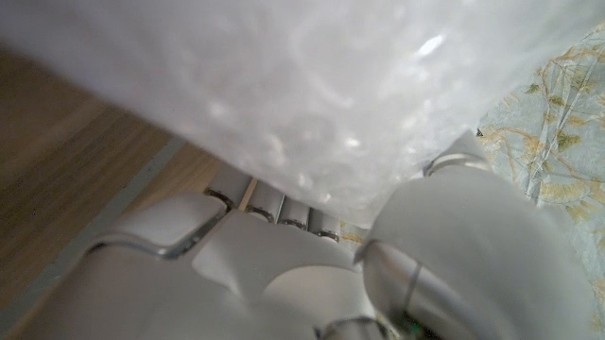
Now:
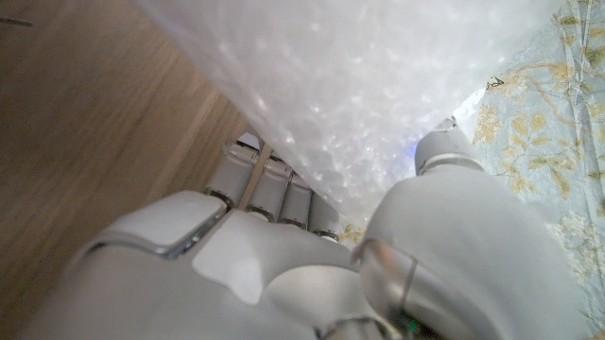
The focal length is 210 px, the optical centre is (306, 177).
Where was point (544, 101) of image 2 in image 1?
[509, 165]
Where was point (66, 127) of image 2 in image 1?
out of view
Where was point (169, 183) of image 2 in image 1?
[99, 110]
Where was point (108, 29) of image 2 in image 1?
out of view
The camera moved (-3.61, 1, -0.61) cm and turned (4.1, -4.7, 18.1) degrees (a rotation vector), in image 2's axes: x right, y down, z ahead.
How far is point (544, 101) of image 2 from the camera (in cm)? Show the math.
In image 1: (509, 165)
Lens distortion: small
With the camera's turn undone = (509, 165) rotated by (-4.1, 4.7, -18.1) degrees = (529, 110)
Disparity in x = 529 − 544 = -15 px
Pixels from centre = 529 − 306 = 223 px
Depth = (focal length × move right − pixels from centre × move ahead) / disparity = (210 × (-3.61) − 223 × (-0.61)) / (-15) = (-758.1 − (-136.03)) / (-15) = -622.07 / (-15) = 41.5 cm
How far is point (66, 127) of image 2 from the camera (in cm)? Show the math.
In image 1: out of view, so can't triangulate
Depth by eye ≈ 13.5 cm
